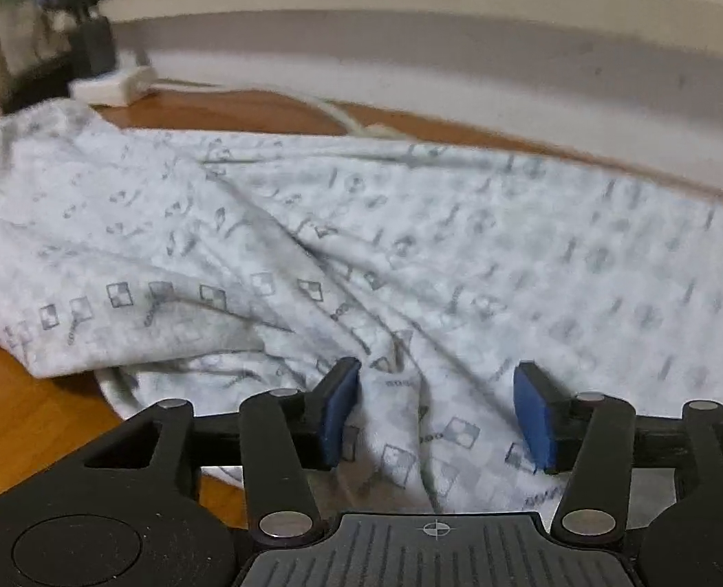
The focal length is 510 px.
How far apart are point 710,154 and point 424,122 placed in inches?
7.56

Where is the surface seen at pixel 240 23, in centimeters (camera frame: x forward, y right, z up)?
(41.2, -11.8, 24.1)

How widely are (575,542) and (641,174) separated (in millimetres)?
272

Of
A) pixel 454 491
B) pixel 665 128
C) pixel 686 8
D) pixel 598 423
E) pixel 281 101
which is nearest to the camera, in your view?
pixel 598 423

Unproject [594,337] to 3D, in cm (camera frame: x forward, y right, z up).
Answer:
(16.9, 8.2, -1.7)

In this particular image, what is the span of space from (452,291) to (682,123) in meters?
0.17

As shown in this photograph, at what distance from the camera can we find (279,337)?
16.8 centimetres

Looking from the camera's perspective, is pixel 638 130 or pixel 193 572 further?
pixel 638 130

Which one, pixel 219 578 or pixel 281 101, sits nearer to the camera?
pixel 219 578

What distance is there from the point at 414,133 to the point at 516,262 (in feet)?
0.52

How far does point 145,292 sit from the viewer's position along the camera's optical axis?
171 mm

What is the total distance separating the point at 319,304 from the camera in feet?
0.57

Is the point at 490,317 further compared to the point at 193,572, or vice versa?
the point at 490,317

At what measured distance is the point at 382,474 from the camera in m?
0.13

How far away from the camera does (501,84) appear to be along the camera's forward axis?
0.30 m

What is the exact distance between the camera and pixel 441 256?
0.696ft

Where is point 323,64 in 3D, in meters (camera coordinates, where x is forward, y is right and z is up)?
(0.379, -0.035, 0.181)

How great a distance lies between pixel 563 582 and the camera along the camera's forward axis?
0.153 ft

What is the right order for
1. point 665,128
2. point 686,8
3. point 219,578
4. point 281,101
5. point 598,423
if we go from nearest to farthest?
point 219,578 → point 598,423 → point 686,8 → point 665,128 → point 281,101

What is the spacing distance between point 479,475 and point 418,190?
0.514 feet

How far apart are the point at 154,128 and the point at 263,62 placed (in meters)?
0.11

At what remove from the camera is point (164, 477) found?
7.0 centimetres

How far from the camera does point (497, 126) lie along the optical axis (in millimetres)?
314
